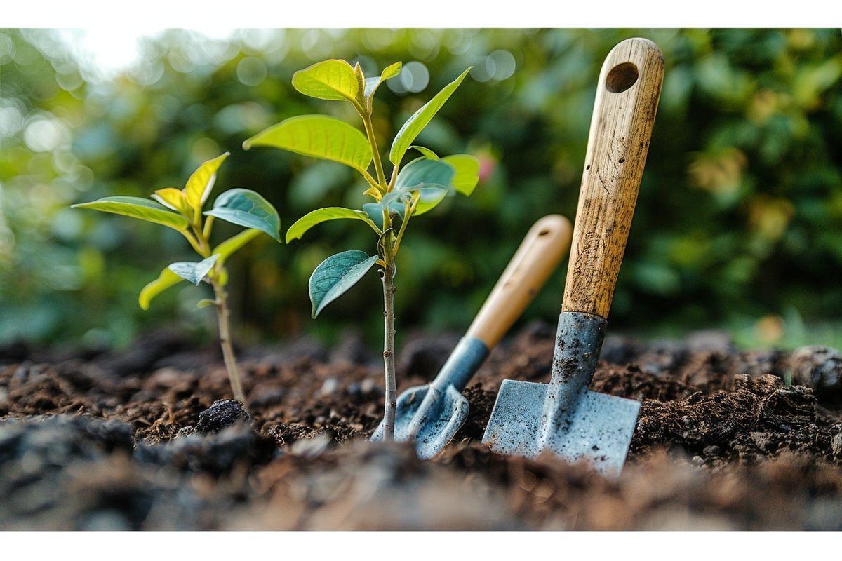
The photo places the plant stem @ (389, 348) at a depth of 34.2 cm.
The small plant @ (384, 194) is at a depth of 31.1 cm.
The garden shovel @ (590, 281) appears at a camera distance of 37.4 cm.
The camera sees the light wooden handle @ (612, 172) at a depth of 36.9 cm.
